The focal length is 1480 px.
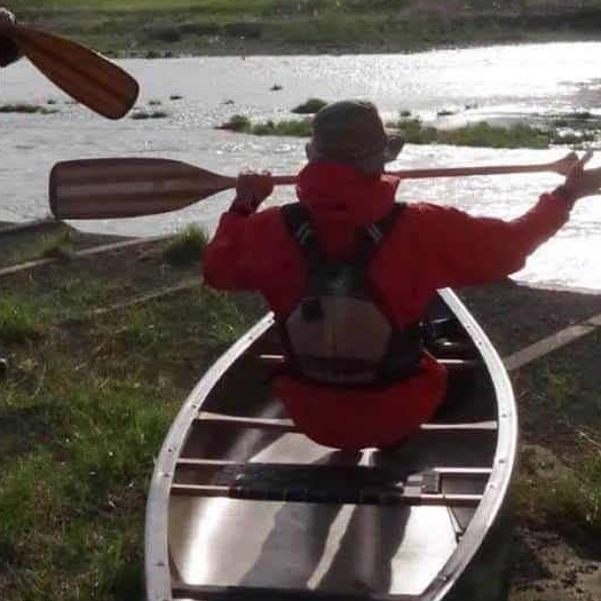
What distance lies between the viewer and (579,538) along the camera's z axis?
5.04 m

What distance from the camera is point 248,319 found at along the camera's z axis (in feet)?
25.9

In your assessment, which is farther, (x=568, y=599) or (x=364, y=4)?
(x=364, y=4)

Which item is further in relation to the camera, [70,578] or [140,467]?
[140,467]

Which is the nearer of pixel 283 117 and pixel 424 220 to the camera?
pixel 424 220

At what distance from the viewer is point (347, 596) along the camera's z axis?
3943 millimetres

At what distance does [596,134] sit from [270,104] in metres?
7.59

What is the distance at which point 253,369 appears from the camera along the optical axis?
5757 mm

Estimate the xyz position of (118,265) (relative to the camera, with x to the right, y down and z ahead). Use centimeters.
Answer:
(-118, -23, 954)

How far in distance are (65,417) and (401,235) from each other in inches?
88.2

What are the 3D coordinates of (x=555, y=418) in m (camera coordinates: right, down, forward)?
(1.06, 0.49, 6.27)

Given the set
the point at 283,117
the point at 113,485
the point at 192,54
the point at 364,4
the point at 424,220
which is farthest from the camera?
the point at 364,4

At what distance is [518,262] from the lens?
14.9 feet

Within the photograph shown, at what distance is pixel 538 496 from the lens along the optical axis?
207 inches

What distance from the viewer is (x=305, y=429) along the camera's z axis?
4.78m

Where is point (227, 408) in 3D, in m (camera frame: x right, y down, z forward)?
(-0.27, 0.40, 5.55)

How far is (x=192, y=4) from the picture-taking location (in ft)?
208

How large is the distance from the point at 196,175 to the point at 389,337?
1904 mm

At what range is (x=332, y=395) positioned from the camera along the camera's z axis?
4.68 metres

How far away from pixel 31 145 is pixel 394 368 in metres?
15.6

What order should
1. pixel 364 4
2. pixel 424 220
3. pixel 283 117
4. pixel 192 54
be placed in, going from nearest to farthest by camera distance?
pixel 424 220, pixel 283 117, pixel 192 54, pixel 364 4

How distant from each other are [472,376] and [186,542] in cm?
162

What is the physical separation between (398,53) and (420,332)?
36.7 m
